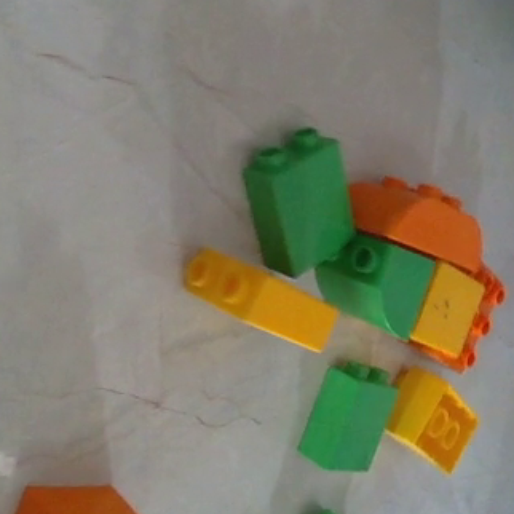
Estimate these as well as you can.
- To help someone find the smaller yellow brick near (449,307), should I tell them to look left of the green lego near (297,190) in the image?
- no
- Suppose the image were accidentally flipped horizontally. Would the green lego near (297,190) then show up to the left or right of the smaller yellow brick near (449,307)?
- right
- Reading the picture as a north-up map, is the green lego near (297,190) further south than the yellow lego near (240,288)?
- no
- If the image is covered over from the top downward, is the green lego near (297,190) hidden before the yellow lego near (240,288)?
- yes
